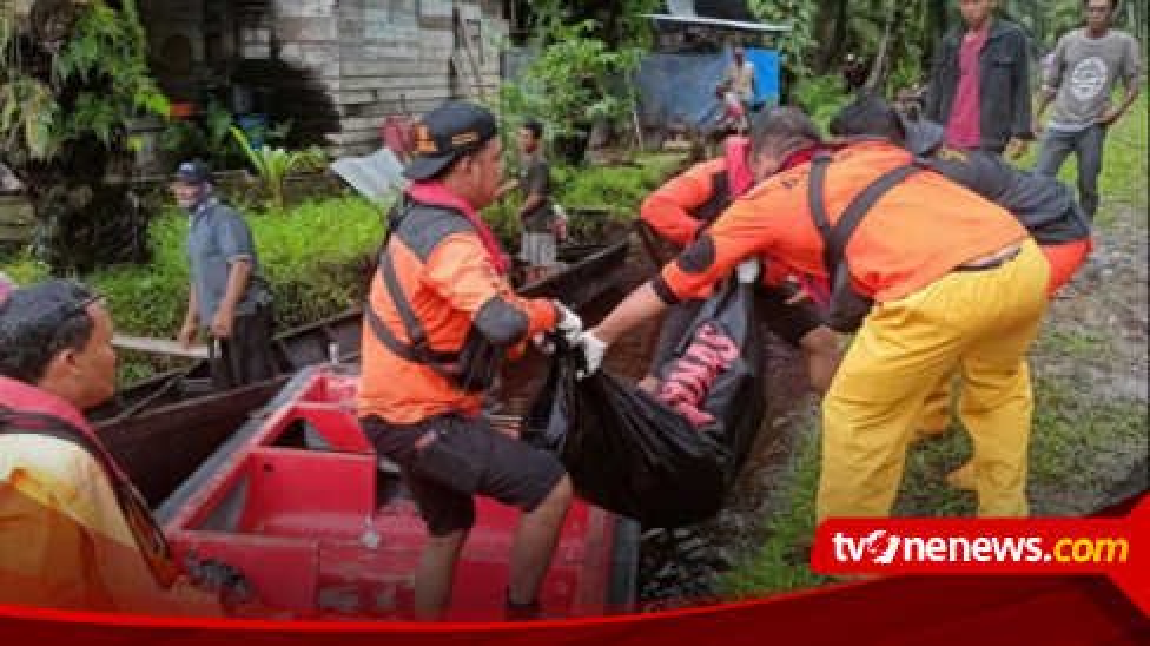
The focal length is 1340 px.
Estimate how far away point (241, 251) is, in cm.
366.1
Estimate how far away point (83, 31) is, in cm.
337.8
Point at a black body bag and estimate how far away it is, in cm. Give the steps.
Location: (625, 446)
Endpoints: (543, 387), (717, 510)
Size in pixels = √((717 - 543)² + (510 - 387)²) = 213 px
Real size ≈ 69.4 cm
Distance from the camera = focal length · real size / size in pixels = 1340 · 69.4 / 213 = 436.6 cm
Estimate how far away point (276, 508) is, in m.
4.403
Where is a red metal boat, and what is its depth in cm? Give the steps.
Location: (366, 522)
Endpoints: (187, 484), (630, 583)
Size in pixels = √((630 - 187)² + (583 - 484)²) = 454 px
Real size ≈ 147.7 cm
Distance from the camera = focal length · real size / size in pixels = 1340 · 147.7 / 454 = 435.9 cm
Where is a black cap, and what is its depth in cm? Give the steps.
Location: (448, 137)
Endpoints: (404, 173), (486, 111)
Size in pixels = √((486 - 404)² + (173 - 111)²) = 103 px
Real size ≈ 30.0 cm
Distance from the camera = focal length · real size / size in pixels = 1340 · 30.0 / 103 = 390.3 cm
